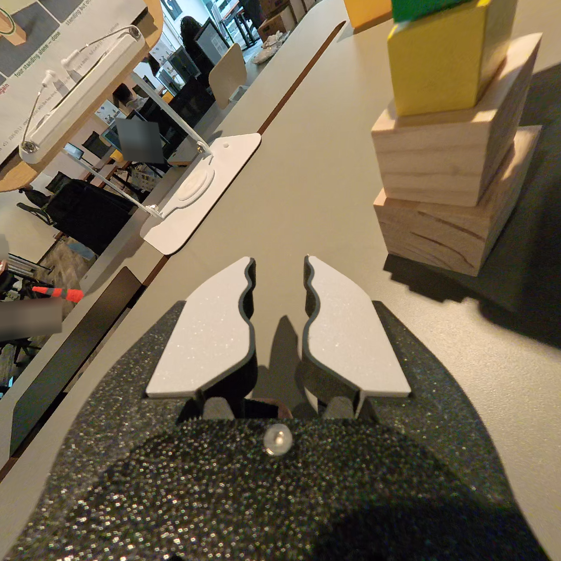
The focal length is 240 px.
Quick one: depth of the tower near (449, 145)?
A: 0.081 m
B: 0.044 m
A
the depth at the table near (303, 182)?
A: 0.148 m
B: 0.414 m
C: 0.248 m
C
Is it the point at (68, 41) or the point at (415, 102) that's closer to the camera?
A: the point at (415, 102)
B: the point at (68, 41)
A
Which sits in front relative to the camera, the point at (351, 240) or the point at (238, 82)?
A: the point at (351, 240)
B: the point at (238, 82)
A
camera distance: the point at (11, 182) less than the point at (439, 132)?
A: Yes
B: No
B
